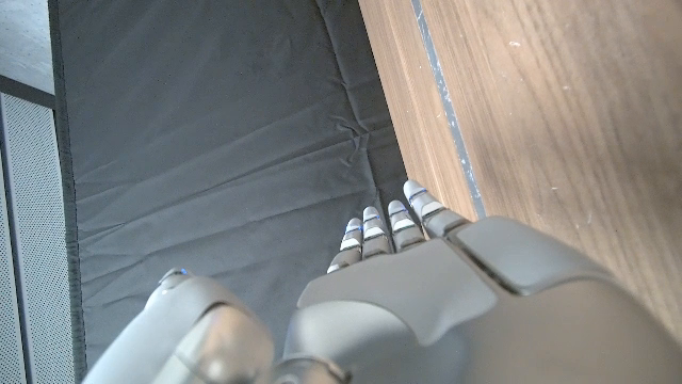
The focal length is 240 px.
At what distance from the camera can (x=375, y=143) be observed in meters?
0.498

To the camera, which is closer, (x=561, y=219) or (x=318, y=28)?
(x=561, y=219)

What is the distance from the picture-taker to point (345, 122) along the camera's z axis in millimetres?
509

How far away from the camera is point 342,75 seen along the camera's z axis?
52.3 centimetres

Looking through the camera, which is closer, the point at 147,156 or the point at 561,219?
the point at 561,219

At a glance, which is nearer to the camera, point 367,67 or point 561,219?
point 561,219

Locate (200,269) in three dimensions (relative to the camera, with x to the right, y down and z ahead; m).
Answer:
(-0.293, 0.141, 0.514)

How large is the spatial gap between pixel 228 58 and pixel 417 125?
1.580 feet

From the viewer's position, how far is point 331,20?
54.3 centimetres

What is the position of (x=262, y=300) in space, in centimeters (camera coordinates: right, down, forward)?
(-15.2, 19.4, 49.1)

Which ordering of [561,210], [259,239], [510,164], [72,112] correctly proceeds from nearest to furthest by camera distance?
[561,210] < [510,164] < [259,239] < [72,112]

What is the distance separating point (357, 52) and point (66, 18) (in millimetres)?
821

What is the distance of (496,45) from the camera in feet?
0.522

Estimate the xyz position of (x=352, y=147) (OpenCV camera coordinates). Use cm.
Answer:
(3.4, -9.8, 50.1)

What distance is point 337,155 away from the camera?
1.651 feet

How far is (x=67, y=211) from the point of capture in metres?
0.572

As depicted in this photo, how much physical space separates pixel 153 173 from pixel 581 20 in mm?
704

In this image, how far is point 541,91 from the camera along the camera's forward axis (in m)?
0.134

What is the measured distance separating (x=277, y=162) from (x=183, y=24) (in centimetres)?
42.9

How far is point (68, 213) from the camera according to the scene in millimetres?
572

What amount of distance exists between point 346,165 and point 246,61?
0.337 metres

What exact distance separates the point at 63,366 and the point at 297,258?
571 mm

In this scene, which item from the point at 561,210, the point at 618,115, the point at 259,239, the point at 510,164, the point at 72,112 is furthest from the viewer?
the point at 72,112
